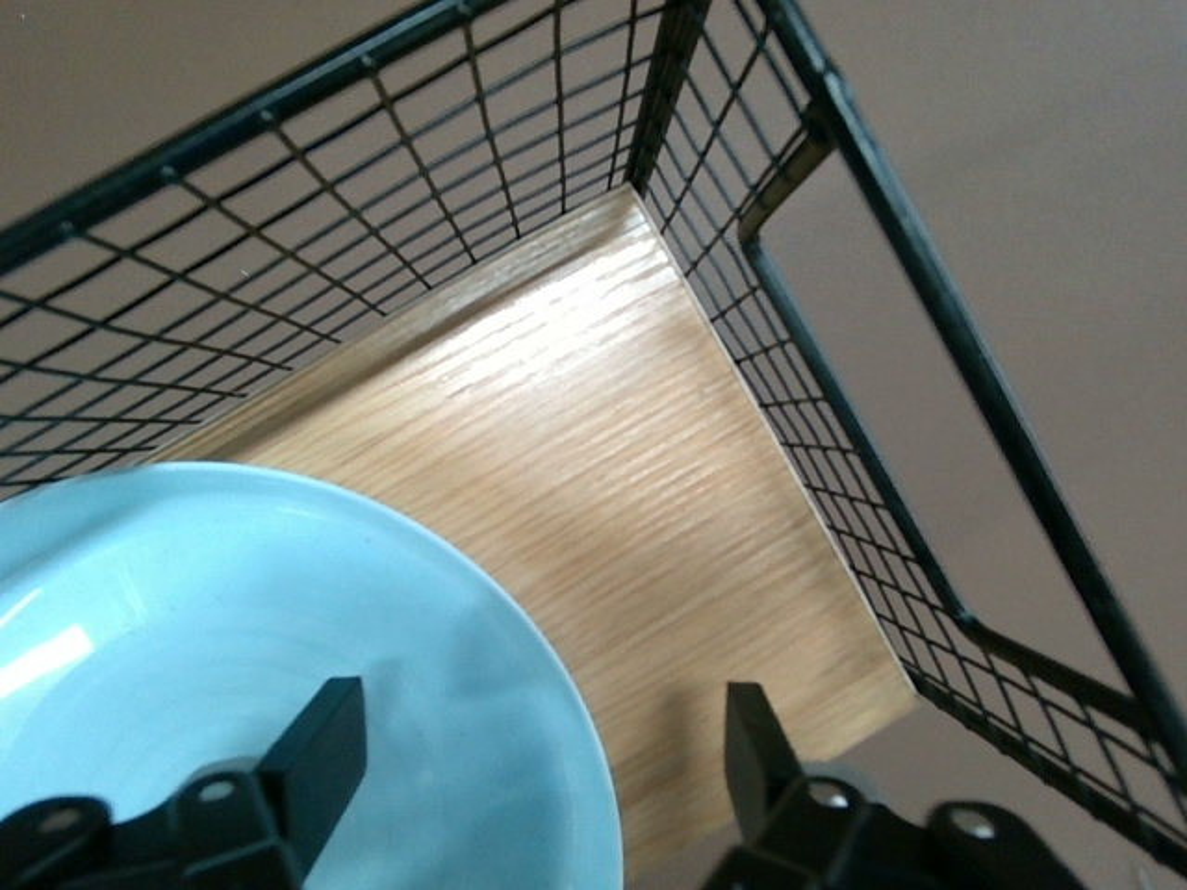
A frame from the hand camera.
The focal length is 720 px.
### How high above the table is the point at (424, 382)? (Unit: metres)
0.158 metres

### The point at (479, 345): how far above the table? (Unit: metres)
0.158 metres

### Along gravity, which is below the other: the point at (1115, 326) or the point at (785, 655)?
the point at (1115, 326)

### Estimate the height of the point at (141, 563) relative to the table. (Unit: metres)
0.167 metres

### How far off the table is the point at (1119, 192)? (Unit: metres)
0.000 metres

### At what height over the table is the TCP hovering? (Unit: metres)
0.174 metres

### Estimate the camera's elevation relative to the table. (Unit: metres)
0.337 metres

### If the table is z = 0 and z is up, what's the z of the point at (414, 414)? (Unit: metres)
0.159 metres

